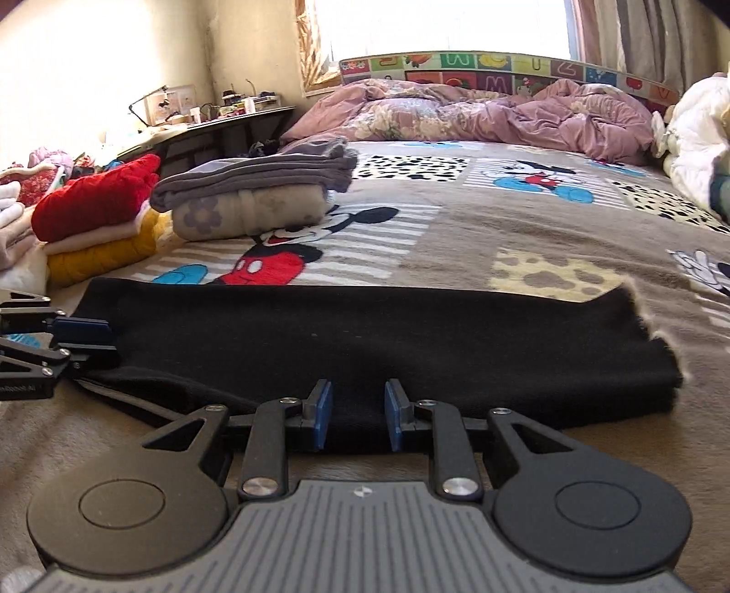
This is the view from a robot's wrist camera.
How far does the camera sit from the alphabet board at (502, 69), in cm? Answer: Maybe 119.6cm.
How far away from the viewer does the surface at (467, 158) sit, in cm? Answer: Maybe 80.2cm.
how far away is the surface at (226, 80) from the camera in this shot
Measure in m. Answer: It's roughly 1.763m from the lens.
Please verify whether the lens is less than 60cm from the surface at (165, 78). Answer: no
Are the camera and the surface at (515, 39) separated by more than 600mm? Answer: yes
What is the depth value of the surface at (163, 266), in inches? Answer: It's about 14.7in away.
